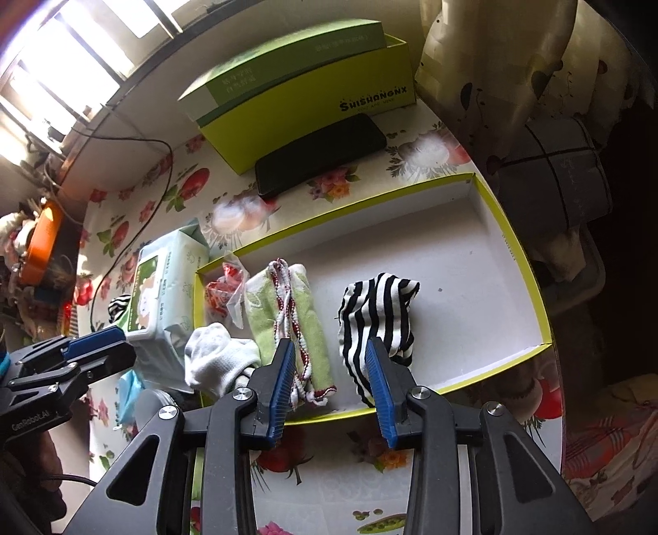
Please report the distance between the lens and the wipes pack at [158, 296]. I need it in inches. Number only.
8.0
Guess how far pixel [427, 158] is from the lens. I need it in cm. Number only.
23.6
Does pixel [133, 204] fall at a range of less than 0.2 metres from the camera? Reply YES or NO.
NO
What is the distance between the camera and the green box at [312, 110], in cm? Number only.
26.1
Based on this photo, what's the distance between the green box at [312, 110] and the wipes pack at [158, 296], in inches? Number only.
10.7
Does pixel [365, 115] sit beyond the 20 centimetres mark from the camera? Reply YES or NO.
YES
